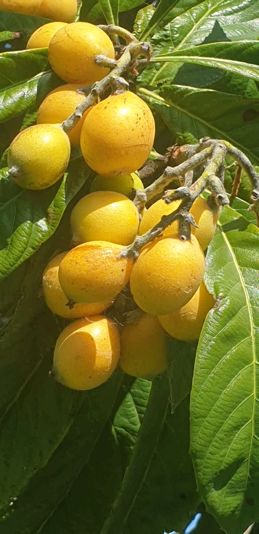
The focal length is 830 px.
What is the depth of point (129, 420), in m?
0.552
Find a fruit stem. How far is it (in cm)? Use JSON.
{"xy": [110, 79], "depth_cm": 41.4}
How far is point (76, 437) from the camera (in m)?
0.549
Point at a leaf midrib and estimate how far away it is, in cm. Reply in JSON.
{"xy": [253, 345], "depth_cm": 41.8}
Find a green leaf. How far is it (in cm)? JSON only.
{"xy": [130, 416], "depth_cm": 55.1}
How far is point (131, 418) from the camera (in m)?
0.551
